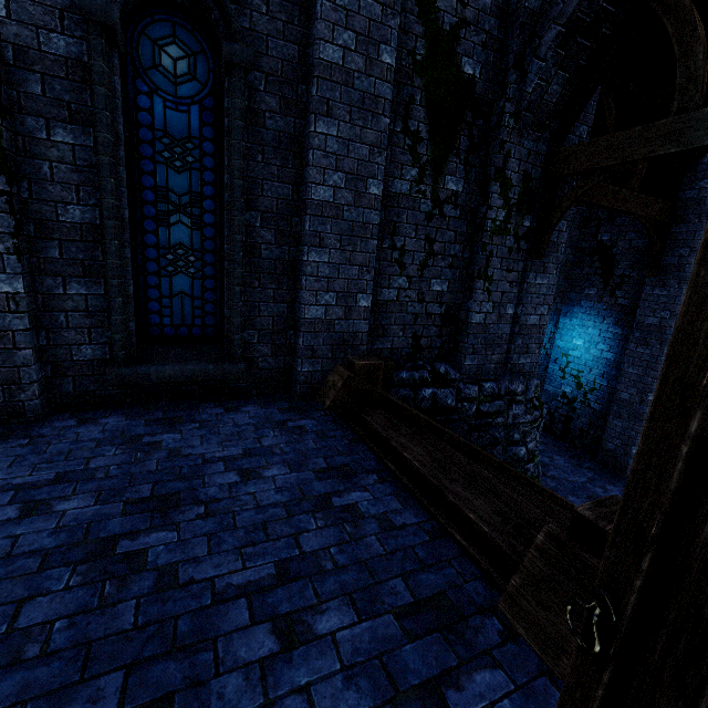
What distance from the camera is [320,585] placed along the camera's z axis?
216 cm

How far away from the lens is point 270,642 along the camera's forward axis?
71.6 inches

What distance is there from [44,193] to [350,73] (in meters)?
3.56

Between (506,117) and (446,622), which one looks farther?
(506,117)

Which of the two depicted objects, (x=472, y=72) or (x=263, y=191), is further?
(x=472, y=72)

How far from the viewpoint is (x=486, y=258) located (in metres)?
5.73

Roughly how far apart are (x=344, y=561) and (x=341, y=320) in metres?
3.20

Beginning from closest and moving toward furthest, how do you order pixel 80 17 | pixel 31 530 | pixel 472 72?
pixel 31 530 < pixel 80 17 < pixel 472 72

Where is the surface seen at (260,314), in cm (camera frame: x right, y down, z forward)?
(-126, -53, 476)

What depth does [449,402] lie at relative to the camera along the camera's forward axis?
232 inches

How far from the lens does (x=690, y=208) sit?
27.0ft

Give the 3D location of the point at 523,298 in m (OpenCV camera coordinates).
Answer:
(3.03, -1.00, 6.32)

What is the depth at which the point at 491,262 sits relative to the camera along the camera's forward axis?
580 centimetres

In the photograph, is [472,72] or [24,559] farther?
[472,72]

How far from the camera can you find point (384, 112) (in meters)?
4.47

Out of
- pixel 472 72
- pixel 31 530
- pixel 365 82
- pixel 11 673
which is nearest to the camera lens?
pixel 11 673

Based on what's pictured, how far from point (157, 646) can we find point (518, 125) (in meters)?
6.94

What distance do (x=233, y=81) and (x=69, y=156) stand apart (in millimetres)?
1852

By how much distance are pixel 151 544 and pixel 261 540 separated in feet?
2.34

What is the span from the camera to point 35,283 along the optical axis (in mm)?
3723

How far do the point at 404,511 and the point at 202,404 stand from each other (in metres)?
2.97

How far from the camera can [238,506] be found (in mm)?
2781

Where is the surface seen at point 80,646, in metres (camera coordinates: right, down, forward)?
(-1.33, 1.42, 1.72)
